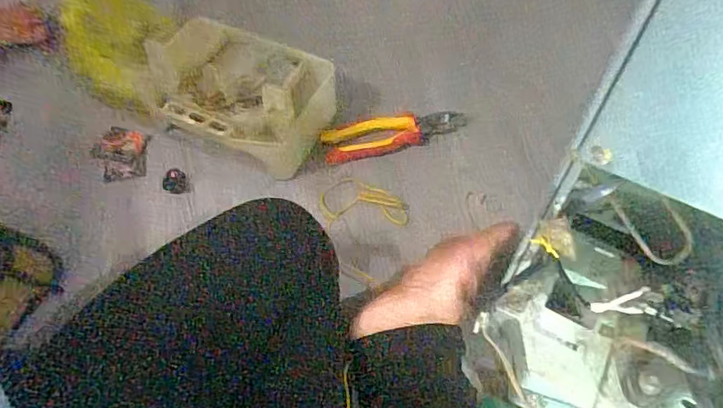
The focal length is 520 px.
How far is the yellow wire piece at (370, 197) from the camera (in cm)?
68.3
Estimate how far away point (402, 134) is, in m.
0.72
